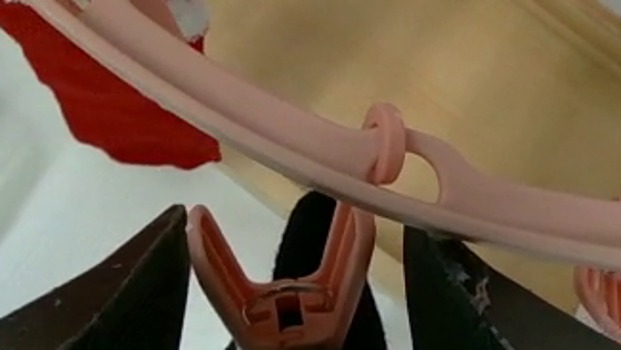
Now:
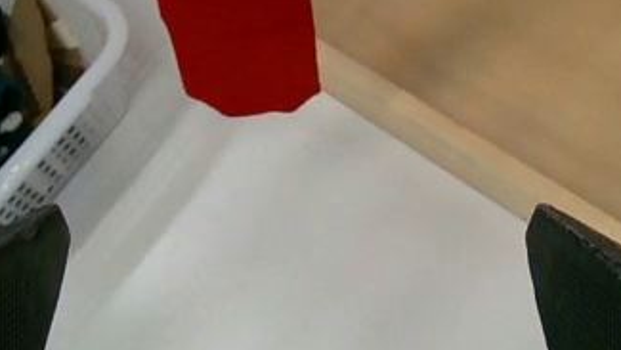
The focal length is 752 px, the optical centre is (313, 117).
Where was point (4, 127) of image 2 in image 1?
out of view
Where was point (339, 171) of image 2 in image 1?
hidden
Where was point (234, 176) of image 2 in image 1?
[50, 218]
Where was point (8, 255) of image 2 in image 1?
on the gripper
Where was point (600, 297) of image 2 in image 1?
on the gripper
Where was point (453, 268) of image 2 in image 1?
hidden
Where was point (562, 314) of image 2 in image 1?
on the gripper
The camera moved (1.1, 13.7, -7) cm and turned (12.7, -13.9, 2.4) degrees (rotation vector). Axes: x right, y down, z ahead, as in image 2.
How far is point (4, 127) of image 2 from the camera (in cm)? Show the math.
In image 1: out of view, so can't triangulate
Depth ≈ 54.7 cm
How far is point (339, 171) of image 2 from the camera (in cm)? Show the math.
In image 1: hidden, so can't triangulate
Depth ≈ 54.7 cm
